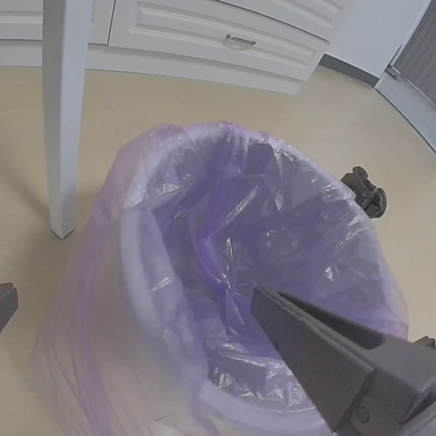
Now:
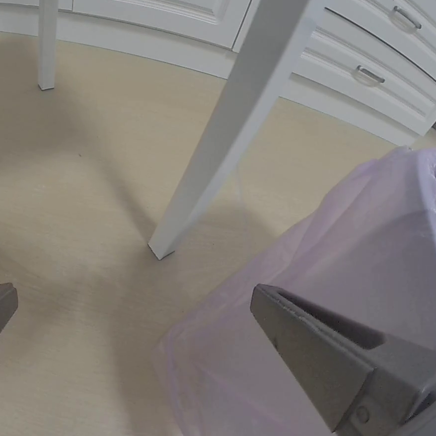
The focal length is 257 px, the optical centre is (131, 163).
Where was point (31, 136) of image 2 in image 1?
out of view
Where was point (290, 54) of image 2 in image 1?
[70, 96]
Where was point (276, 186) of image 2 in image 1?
hidden
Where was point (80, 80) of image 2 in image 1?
out of view
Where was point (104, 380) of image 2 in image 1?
[41, 334]
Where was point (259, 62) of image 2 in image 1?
[54, 104]
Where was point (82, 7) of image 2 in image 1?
out of view
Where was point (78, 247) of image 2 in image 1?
[0, 244]
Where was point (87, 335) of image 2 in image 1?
[21, 306]
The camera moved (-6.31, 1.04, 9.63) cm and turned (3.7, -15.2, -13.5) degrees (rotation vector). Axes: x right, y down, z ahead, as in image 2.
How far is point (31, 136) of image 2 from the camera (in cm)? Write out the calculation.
Same point in image 1: out of view, so can't triangulate
Depth ≈ 38.6 cm
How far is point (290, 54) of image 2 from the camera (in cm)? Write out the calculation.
Same point in image 1: (70, 96)
Lens distortion: too large to triangulate
Depth ≈ 11.1 cm
